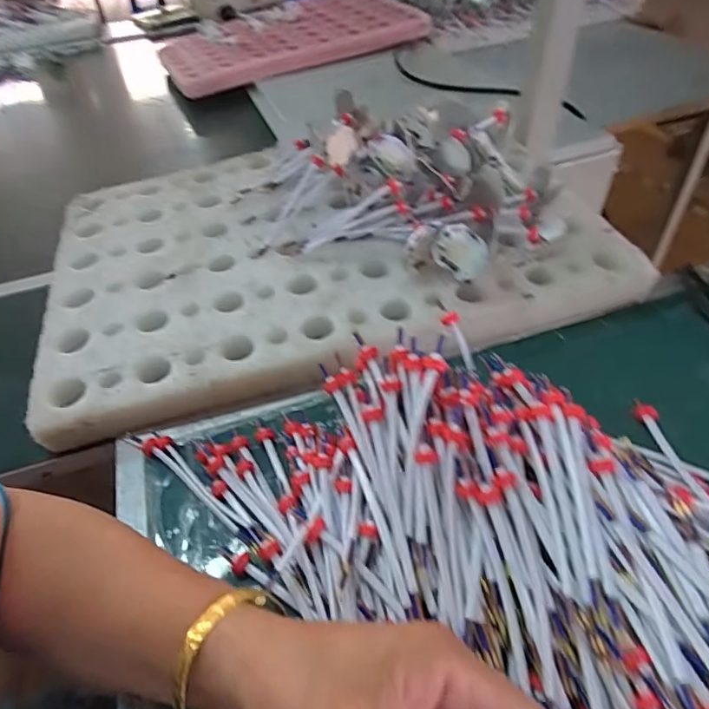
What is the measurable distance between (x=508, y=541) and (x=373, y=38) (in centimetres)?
110.1

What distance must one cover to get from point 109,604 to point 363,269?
0.34 metres

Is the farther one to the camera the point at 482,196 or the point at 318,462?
the point at 482,196

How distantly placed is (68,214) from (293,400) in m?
0.39

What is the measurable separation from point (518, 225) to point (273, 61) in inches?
30.82

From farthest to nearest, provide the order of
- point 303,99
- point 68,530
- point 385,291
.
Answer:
1. point 303,99
2. point 385,291
3. point 68,530

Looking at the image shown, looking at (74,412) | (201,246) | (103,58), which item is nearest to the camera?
(74,412)

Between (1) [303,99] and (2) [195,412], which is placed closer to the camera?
(2) [195,412]

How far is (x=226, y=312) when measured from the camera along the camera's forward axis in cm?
44.0

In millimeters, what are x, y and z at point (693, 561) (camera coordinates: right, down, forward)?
(166, 101, 251)

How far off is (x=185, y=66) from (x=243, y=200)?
0.73 m

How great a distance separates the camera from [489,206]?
0.48 meters

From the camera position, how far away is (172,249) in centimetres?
51.1

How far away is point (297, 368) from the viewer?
0.40 m

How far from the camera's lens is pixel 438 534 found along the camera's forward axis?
284mm

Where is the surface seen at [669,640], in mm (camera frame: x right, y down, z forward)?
(146, 133, 238)

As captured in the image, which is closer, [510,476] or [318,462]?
[510,476]

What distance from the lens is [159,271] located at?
1.594 feet

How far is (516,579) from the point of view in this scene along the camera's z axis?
268mm

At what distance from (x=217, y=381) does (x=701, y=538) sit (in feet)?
1.05

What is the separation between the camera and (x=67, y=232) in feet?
1.78

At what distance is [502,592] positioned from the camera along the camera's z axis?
26.9 centimetres

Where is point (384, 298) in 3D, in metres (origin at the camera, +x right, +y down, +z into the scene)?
(0.027, -0.051, 0.441)
